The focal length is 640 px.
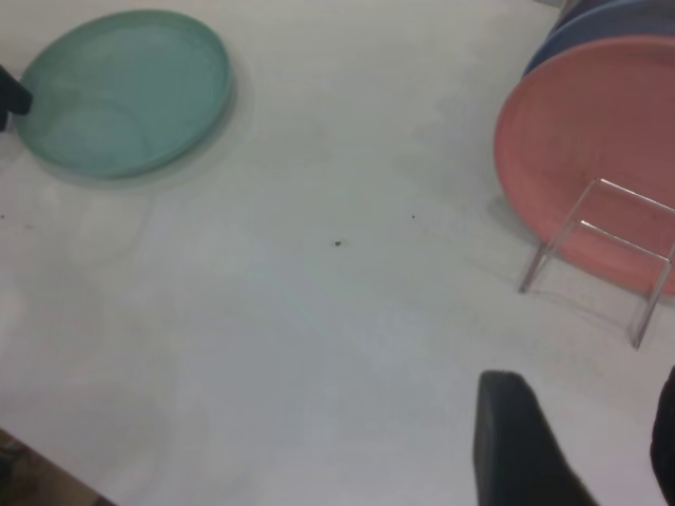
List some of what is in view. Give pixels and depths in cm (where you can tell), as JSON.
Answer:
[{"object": "salmon-pink plate", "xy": [601, 158], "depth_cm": 43.3}, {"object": "wire plate rack", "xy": [601, 242]}, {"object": "green plate", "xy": [127, 91], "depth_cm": 62.7}]

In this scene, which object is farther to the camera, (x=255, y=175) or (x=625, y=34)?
(x=255, y=175)

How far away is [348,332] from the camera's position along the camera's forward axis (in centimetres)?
48.2

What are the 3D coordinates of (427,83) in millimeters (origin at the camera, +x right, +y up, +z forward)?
(89, 163, 602)

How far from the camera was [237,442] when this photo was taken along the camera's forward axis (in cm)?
44.8

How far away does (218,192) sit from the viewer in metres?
0.560

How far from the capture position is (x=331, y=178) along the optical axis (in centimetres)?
55.7

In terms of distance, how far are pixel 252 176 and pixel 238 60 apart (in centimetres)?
14.7

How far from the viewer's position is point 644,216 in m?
0.447

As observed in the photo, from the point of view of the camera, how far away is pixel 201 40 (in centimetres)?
64.6

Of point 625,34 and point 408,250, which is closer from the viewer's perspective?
point 625,34

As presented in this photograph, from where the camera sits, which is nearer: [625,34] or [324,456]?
[625,34]

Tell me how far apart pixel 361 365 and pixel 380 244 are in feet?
0.343

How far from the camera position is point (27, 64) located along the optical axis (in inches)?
25.96

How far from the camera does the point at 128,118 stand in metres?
0.609

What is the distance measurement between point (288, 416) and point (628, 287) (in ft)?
0.877

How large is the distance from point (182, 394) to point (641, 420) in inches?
12.48

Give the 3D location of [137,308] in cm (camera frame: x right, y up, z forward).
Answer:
(-15.4, -4.0, 50.9)
